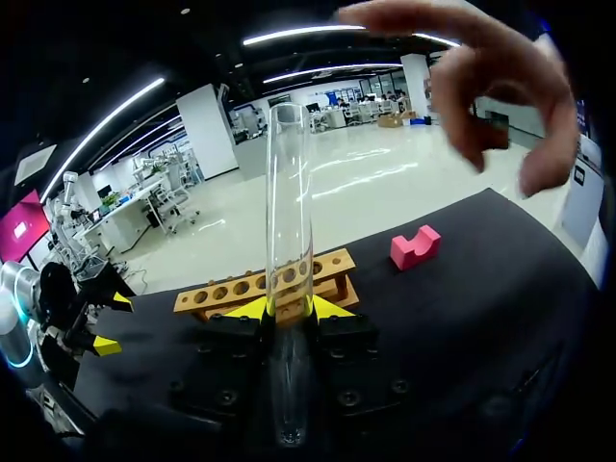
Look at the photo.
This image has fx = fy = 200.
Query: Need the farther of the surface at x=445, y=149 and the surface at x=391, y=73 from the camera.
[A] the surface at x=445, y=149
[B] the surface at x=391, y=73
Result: [B] the surface at x=391, y=73
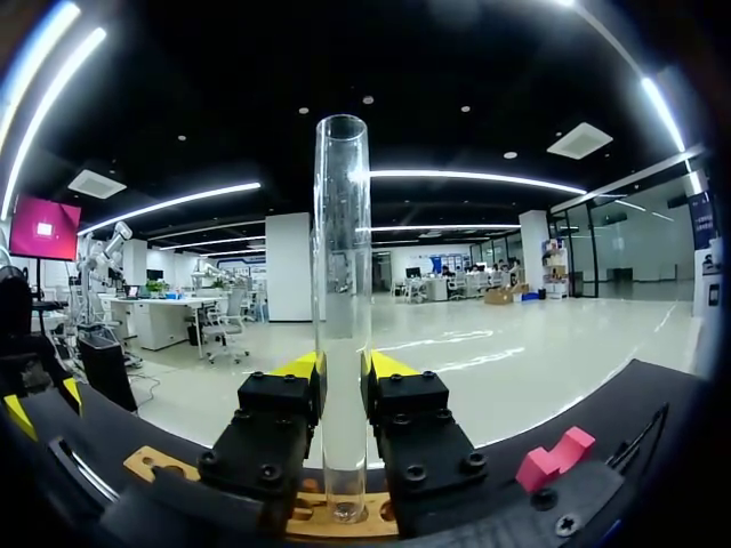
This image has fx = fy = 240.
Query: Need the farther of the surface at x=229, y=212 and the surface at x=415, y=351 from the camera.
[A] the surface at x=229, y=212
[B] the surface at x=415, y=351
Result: [A] the surface at x=229, y=212
